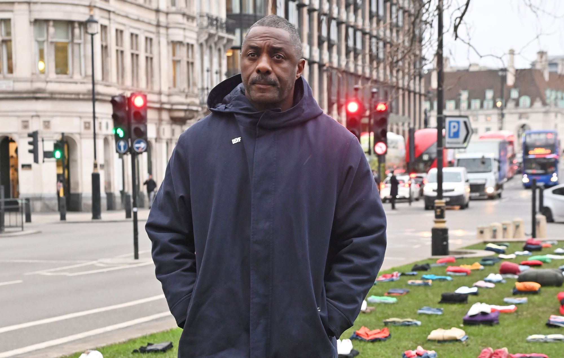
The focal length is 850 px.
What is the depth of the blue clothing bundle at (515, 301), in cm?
972.7
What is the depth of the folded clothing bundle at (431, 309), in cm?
914.8
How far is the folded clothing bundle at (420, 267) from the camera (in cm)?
1352.3
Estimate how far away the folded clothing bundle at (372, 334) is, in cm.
788.7
